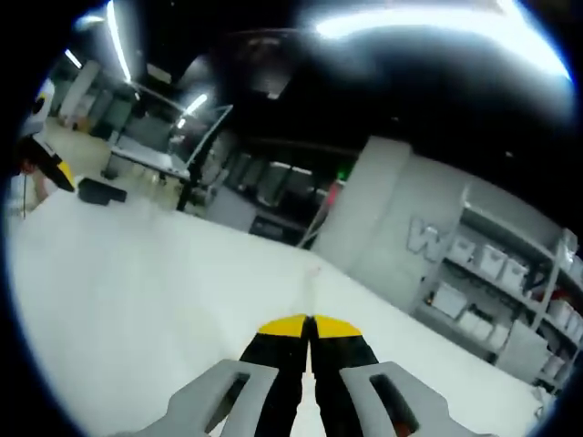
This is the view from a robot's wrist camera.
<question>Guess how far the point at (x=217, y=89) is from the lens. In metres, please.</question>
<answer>roughly 0.496m</answer>
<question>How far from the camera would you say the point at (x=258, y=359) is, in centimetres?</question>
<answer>roughly 6.3cm</answer>
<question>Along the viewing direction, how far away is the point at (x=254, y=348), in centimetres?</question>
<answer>roughly 7.1cm</answer>
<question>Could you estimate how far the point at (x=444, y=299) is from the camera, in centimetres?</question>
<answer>roughly 186.5cm</answer>
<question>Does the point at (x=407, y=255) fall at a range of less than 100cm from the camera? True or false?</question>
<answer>false</answer>
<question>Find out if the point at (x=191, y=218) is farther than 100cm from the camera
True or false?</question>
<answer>false</answer>
